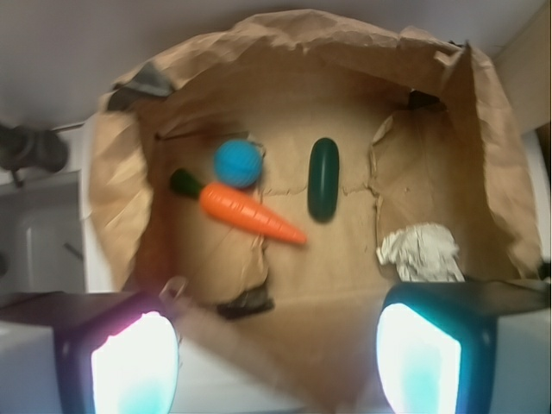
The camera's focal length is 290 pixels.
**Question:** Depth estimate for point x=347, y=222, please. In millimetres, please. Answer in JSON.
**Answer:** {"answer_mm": 249}

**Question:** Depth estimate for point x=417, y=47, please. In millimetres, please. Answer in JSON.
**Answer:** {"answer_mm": 156}

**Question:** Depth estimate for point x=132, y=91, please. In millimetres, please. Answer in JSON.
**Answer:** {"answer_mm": 155}

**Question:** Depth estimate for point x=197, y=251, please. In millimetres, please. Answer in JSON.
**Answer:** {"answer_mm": 253}

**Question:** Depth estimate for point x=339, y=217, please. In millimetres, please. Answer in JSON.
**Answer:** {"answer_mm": 250}

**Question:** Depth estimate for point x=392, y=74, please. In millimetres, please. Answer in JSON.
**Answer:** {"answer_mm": 191}

